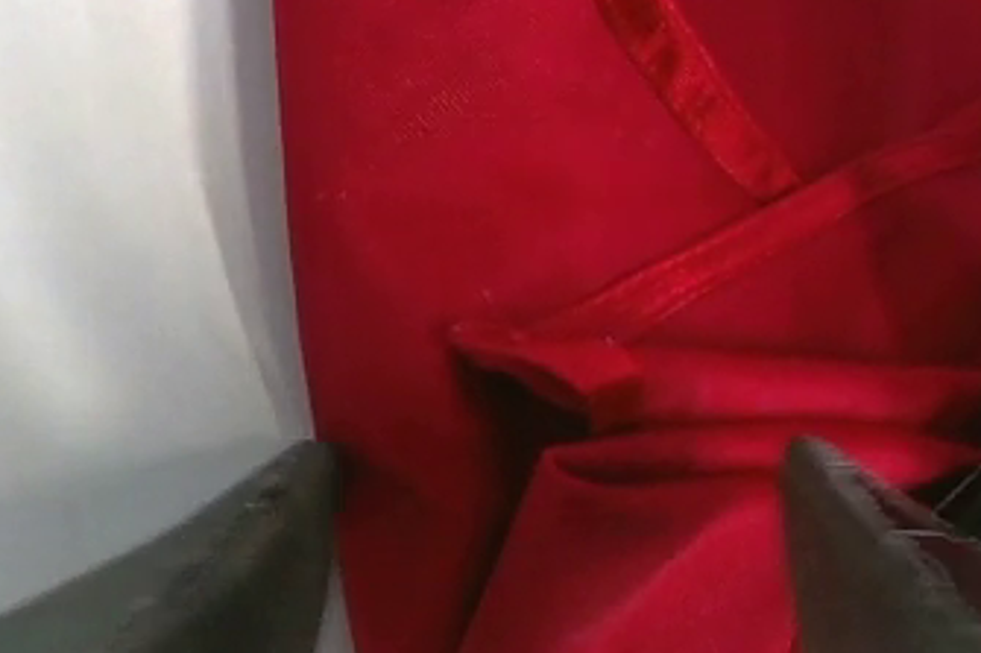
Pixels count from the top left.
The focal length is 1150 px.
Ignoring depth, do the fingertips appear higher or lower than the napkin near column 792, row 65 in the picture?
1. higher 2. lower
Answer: 2. lower
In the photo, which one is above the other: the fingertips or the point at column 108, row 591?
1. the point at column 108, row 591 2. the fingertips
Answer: 2. the fingertips
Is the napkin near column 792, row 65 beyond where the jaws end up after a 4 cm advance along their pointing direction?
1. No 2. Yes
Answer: 2. Yes
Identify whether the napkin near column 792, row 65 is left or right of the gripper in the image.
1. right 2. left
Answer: 1. right
